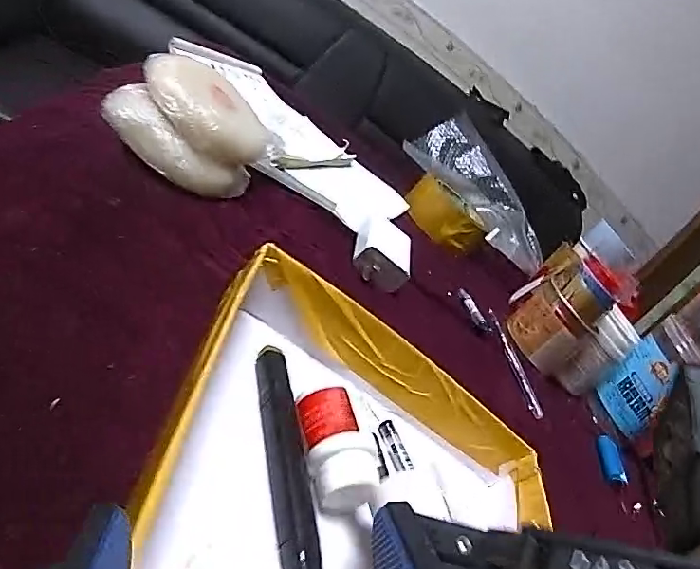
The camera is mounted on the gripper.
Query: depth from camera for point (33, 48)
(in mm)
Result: 1167 millimeters
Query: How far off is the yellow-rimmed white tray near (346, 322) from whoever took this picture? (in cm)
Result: 33 centimeters
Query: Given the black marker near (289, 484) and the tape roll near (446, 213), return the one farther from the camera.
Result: The tape roll
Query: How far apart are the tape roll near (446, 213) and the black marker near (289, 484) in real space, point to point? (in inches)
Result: 20 inches
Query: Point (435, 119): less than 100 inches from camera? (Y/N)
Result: Y
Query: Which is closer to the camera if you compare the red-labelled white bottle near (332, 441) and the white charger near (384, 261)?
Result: The red-labelled white bottle
